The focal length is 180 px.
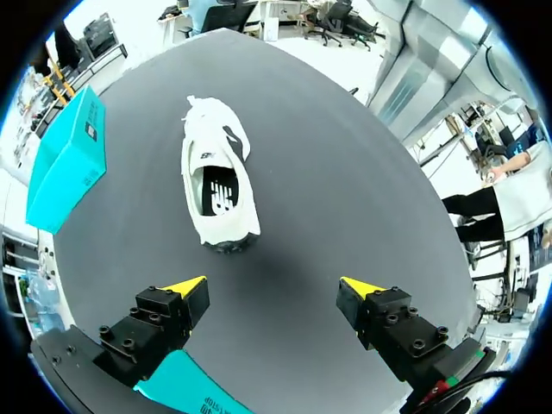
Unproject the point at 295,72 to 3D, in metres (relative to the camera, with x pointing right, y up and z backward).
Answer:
(0.061, 0.412, -0.421)

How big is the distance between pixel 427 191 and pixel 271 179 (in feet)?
1.315

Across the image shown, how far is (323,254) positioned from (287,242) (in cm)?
6.2

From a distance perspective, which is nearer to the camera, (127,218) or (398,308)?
(398,308)

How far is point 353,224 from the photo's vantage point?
298 millimetres

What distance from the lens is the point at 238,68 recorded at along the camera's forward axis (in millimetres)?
409

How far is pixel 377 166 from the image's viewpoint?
34.3cm

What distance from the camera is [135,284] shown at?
0.232 meters

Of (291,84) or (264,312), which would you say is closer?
(264,312)

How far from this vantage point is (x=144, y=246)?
254mm

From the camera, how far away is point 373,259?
283mm

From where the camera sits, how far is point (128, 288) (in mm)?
227

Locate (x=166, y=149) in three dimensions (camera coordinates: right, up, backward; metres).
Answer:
(-0.220, 0.126, -0.311)

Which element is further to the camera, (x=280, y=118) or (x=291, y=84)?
(x=291, y=84)

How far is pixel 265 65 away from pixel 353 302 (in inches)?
23.77

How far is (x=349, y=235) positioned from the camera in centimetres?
29.2

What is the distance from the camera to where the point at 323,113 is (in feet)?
1.219

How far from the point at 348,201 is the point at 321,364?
29.6 centimetres

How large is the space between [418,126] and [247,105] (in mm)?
698

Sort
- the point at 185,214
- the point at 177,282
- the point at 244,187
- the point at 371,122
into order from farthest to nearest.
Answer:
the point at 371,122, the point at 185,214, the point at 177,282, the point at 244,187

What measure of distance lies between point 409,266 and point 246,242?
32.3 cm

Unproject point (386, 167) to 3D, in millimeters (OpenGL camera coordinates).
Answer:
(252, 98, -346)

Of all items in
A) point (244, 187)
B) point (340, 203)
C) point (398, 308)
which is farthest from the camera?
point (340, 203)
